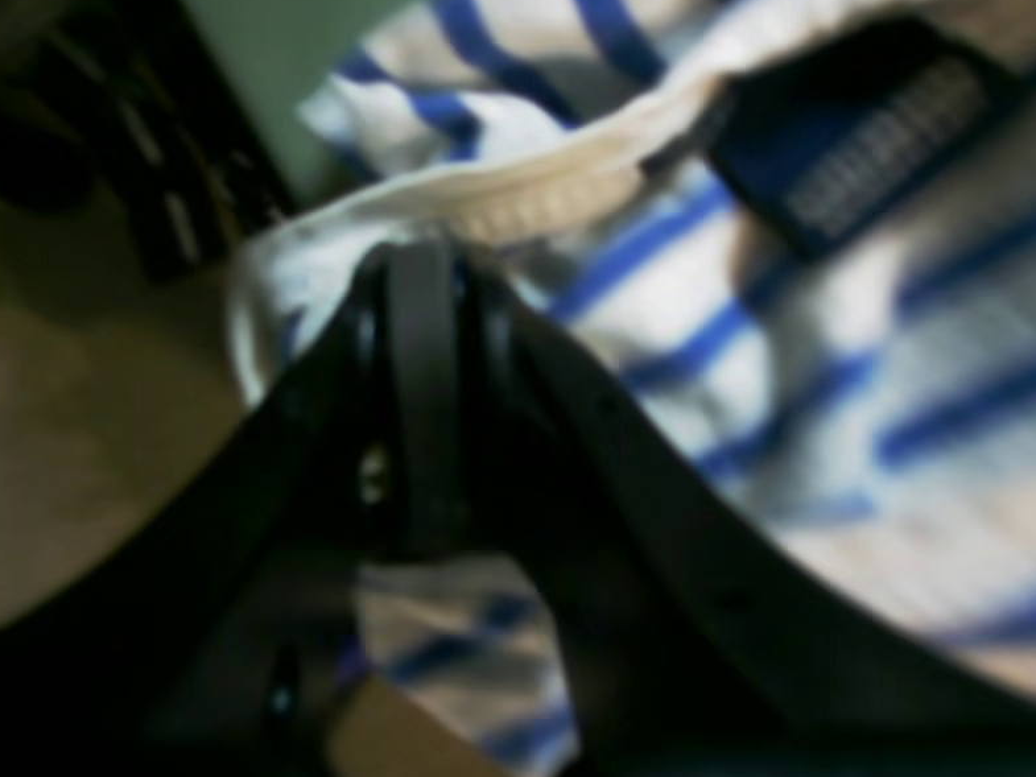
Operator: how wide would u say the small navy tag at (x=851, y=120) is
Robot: about 36 millimetres
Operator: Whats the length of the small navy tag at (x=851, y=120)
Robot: about 53 millimetres
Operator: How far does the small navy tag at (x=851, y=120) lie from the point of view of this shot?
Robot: about 152 millimetres
